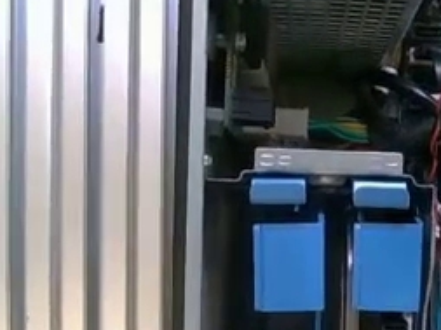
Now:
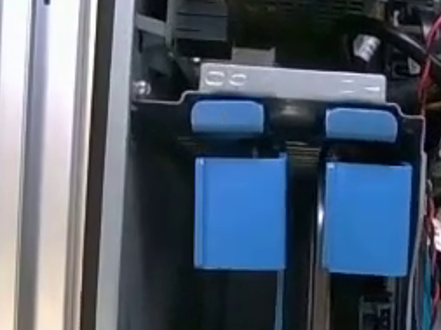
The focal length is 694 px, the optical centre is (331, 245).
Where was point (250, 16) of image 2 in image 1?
[284, 57]
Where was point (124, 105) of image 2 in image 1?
[200, 185]
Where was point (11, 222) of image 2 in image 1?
[77, 240]
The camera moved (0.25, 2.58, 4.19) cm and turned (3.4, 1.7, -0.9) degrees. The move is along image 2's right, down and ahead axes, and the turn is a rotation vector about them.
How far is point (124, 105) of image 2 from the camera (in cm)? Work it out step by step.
Match in image 1: (200, 185)
Lens distortion: small
With the camera's turn undone = (200, 185) rotated by (-3.4, -1.7, 0.9) degrees = (180, 224)
Parallax in y = 224 − 105 = 119 px
Pixels from centre = 224 − 245 = -21 px
Depth = (focal length × move down − pixels from centre × move ahead) / parallax = (694 × 2.58 − (-21) × 4.19) / 119 = (1790.52 − (-87.99)) / 119 = 1878.51 / 119 = 15.8 cm
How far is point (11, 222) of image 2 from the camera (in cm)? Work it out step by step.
Match in image 1: (77, 240)
Lens distortion: small
With the camera's turn undone = (77, 240) rotated by (-3.4, -1.7, 0.9) degrees = (53, 277)
Parallax in y = 277 − 222 = 55 px
Pixels from centre = 277 − 245 = 32 px
Depth = (focal length × move down − pixels from centre × move ahead) / parallax = (694 × 2.58 − 32 × 4.19) / 55 = (1790.52 − 134.08) / 55 = 1656.44 / 55 = 30.1 cm
